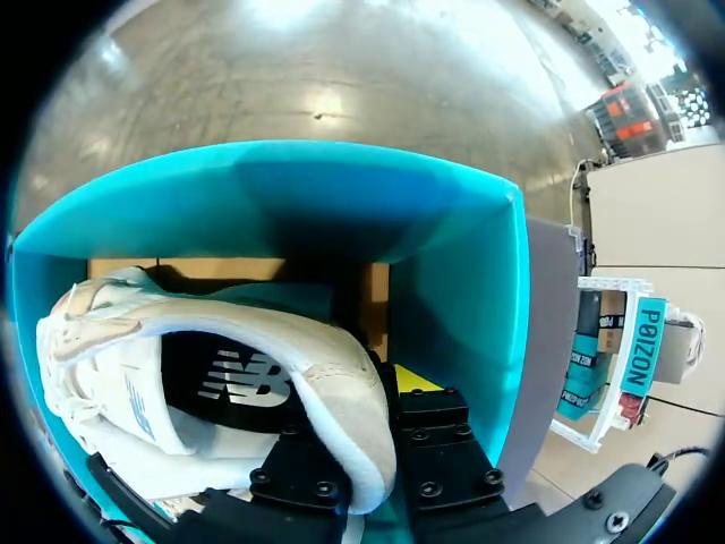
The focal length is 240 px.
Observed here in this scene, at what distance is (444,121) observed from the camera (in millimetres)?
1097

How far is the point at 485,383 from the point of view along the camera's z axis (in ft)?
0.252

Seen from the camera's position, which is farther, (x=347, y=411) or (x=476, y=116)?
(x=476, y=116)

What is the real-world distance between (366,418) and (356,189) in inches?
2.71

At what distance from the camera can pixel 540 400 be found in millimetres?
276

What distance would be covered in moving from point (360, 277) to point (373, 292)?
1.6 cm

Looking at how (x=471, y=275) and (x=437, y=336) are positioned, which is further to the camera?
(x=437, y=336)

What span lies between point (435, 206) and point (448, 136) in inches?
51.91

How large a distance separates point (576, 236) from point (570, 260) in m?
0.046

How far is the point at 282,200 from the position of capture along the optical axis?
0.232ft

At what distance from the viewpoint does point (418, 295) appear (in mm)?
140

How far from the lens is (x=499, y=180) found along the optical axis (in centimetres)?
6.4

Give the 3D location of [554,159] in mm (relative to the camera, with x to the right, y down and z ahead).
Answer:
(1436, -976, 1372)

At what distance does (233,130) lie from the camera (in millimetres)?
814

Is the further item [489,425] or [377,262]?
[377,262]

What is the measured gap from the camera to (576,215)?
1.435 meters

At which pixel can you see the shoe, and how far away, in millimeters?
(225,373), 98 millimeters

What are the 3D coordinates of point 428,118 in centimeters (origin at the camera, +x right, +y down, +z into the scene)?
(27.3, -87.4, 107.0)
